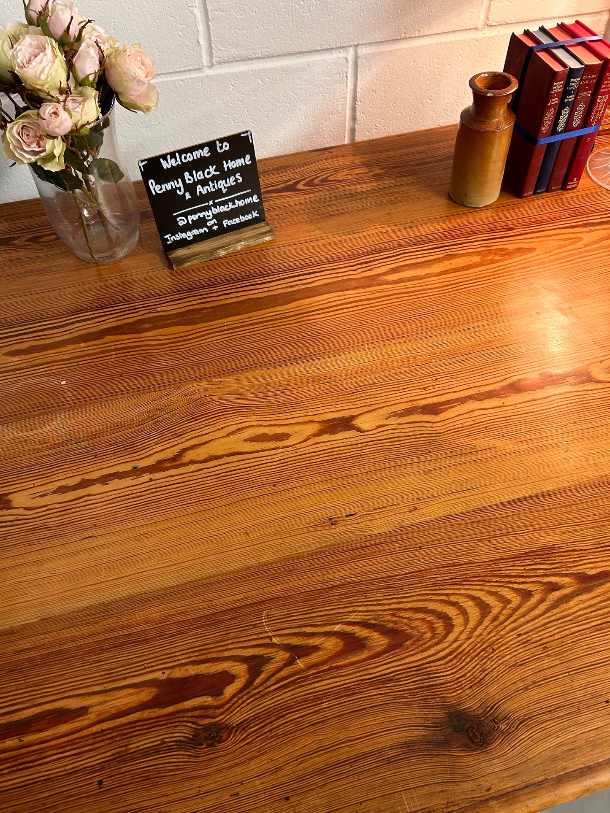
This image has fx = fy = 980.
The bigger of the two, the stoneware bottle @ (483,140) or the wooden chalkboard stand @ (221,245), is the stoneware bottle.
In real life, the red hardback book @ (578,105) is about 6.9 inches long.
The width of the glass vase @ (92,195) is 4.0 inches.
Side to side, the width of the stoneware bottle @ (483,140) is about 2.3 inches.
